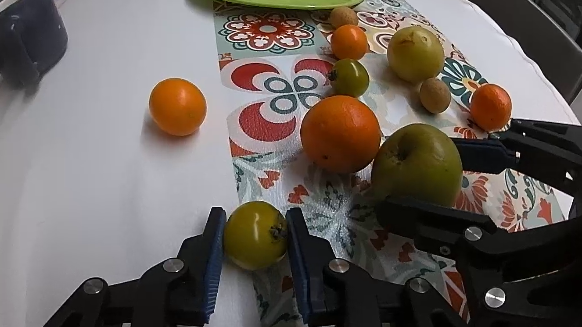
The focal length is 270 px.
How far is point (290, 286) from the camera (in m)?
0.110
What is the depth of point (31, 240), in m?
0.112
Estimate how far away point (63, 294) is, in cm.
9.8
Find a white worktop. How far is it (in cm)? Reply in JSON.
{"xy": [84, 182], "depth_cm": 13.8}
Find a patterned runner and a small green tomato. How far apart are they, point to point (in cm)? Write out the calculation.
Patterned runner: at (272, 76), depth ≈ 19.4 cm
Small green tomato: at (256, 235), depth ≈ 9.6 cm
Gap across the image ≈ 8.6 cm
Depth gap = 19.4 - 9.6 = 9.8 cm
Total distance = sqrt(gap across the image^2 + depth gap^2) = sqrt(8.6^2 + 9.8^2) = 13.0 cm
